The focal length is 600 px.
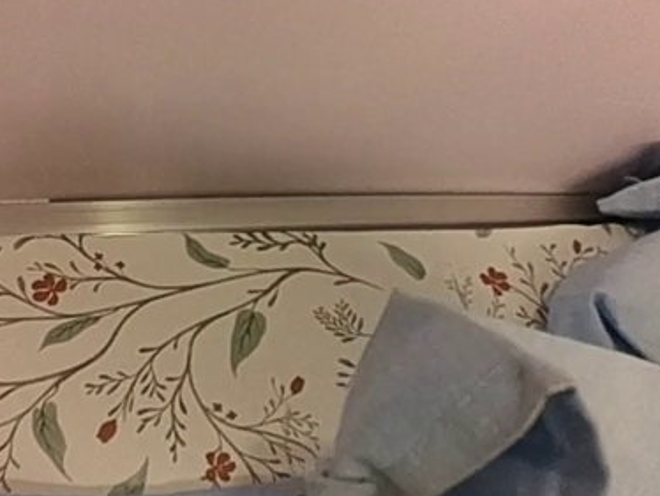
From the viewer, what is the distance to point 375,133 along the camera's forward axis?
0.300m

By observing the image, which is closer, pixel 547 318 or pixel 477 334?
pixel 477 334

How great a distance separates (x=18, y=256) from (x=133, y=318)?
63 mm

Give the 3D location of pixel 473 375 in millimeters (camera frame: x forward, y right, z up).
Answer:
(101, 25, -22)

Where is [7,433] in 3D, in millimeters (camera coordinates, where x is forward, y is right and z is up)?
(215, -132, -76)

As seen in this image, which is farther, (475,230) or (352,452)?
(475,230)

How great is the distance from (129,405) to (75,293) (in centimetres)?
5.7

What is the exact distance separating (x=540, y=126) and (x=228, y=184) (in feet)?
0.586

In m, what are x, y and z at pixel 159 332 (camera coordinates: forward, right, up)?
(0.260, -0.076, -0.038)

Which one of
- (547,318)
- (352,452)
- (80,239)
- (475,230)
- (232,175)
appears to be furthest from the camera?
(475,230)

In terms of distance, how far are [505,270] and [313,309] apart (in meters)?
0.124

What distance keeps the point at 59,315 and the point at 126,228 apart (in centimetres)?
5.6

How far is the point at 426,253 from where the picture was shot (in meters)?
0.331

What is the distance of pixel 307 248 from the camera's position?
1.013 feet

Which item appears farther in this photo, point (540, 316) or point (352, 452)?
point (540, 316)

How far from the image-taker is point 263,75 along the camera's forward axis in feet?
0.812

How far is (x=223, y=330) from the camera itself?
0.888ft

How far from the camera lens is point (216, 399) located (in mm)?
253

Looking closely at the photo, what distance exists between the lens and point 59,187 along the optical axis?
27.4cm

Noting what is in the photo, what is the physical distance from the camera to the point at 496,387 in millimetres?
99

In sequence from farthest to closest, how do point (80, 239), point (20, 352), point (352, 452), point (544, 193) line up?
point (544, 193)
point (80, 239)
point (20, 352)
point (352, 452)

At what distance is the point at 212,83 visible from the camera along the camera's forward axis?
244 mm

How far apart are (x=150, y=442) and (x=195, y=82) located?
15.1 centimetres
